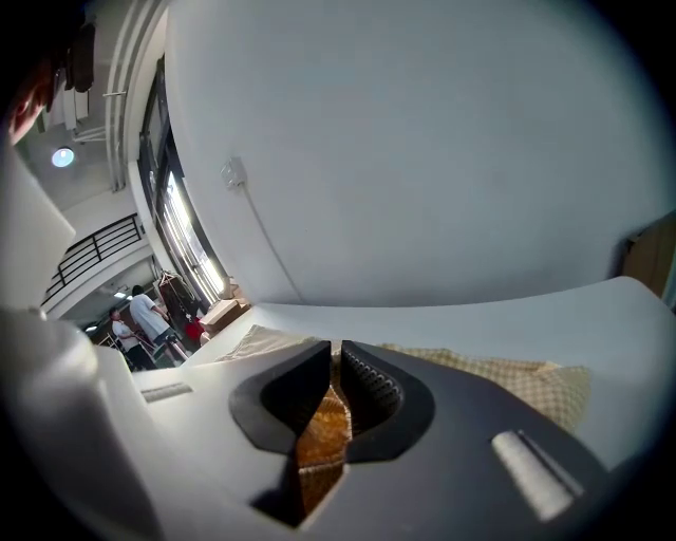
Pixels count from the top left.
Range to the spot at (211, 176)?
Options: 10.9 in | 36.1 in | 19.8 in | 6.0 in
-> 19.8 in
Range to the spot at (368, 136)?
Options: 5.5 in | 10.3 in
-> 10.3 in
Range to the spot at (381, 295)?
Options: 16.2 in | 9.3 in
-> 16.2 in
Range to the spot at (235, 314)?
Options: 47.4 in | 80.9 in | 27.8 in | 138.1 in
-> 27.8 in
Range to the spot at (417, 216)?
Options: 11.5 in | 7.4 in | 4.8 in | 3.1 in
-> 11.5 in
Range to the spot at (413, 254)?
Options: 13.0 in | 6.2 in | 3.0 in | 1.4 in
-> 13.0 in
